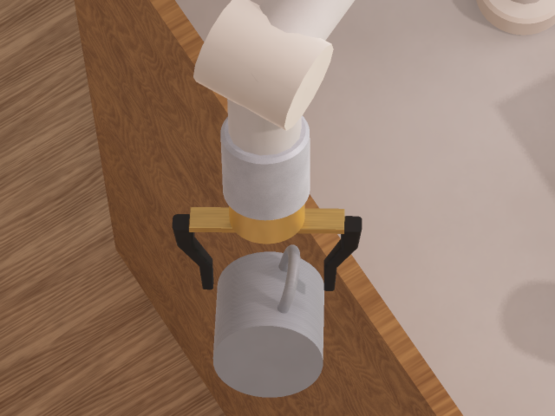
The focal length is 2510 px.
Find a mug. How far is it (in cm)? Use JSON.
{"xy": [269, 324], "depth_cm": 203.9}
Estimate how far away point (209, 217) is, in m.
2.01
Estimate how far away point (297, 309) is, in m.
2.06
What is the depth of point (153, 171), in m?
2.84
